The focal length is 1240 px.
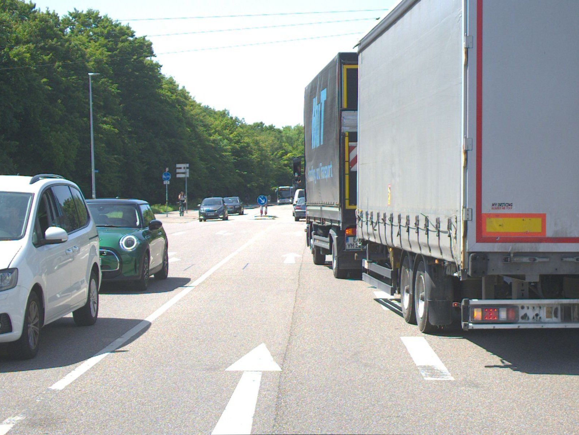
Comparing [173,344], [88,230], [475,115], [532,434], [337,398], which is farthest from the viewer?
[88,230]

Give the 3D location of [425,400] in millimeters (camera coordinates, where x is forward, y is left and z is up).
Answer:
(9379, -1031, -1371)

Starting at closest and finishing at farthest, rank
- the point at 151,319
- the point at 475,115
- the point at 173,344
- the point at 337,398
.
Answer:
the point at 337,398 → the point at 475,115 → the point at 173,344 → the point at 151,319

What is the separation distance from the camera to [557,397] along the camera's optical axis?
9503mm

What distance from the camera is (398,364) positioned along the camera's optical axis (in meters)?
11.3

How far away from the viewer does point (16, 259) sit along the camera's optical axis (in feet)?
36.6

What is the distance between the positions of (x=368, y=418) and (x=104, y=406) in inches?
75.0

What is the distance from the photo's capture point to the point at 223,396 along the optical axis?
30.9ft

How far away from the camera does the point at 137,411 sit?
8.90 metres

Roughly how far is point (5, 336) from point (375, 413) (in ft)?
11.8

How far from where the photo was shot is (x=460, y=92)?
36.4ft

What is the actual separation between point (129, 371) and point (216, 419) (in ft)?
8.25

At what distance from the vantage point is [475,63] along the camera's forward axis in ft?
34.2

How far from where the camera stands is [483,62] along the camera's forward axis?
10183 millimetres

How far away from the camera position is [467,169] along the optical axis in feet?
35.0

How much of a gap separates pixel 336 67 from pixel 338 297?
380cm

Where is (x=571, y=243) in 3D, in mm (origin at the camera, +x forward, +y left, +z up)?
(10223, -2328, -214)

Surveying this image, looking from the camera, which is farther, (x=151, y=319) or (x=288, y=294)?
(x=288, y=294)

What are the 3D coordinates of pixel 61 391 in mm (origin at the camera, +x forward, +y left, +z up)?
(9695, 1778, -1344)

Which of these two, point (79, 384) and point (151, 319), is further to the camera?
point (151, 319)

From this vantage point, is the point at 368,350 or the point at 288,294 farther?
the point at 288,294

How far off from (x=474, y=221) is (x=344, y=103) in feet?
30.1

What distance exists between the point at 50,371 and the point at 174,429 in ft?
9.75
